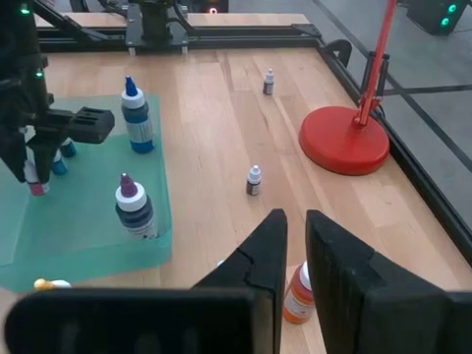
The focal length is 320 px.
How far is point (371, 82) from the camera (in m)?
0.475
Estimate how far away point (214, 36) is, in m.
0.722
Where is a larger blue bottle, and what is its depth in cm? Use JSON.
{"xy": [136, 112], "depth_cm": 42.2}
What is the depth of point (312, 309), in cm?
31.2
